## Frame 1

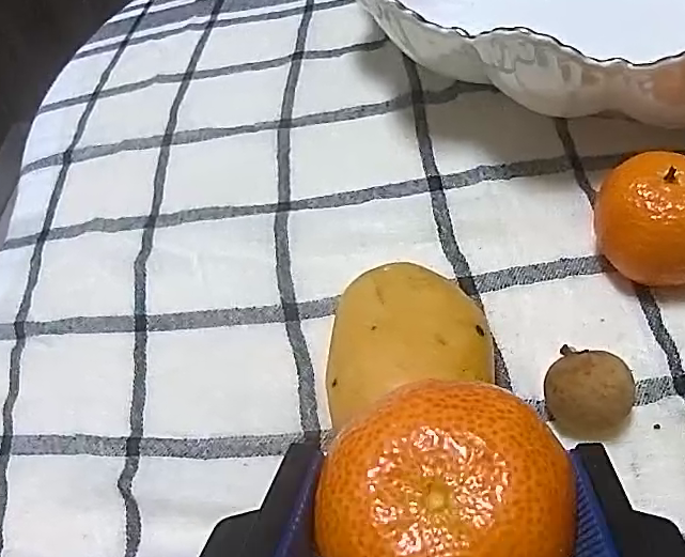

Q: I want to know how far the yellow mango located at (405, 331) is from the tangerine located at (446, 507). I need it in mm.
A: Approximately 91 mm.
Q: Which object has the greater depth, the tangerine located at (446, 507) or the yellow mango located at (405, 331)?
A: The yellow mango.
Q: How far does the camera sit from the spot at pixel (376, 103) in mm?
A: Approximately 299 mm.
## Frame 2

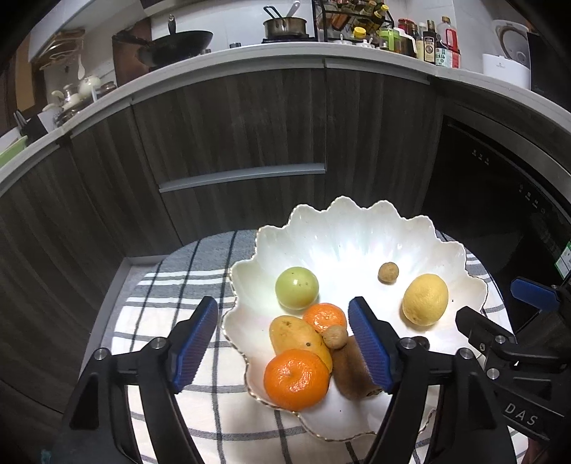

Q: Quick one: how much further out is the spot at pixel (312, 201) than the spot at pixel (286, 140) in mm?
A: Approximately 149 mm.
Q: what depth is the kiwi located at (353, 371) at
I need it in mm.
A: Approximately 150 mm.
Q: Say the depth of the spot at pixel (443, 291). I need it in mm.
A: Approximately 185 mm.
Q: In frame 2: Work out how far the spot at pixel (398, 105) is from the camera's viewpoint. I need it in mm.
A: Approximately 515 mm.
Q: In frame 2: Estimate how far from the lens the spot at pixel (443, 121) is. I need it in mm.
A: Approximately 490 mm.
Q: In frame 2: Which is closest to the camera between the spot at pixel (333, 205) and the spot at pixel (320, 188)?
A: The spot at pixel (333, 205).
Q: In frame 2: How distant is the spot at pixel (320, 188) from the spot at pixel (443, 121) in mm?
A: Approximately 505 mm.
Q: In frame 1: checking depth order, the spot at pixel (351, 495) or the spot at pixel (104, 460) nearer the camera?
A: The spot at pixel (351, 495).
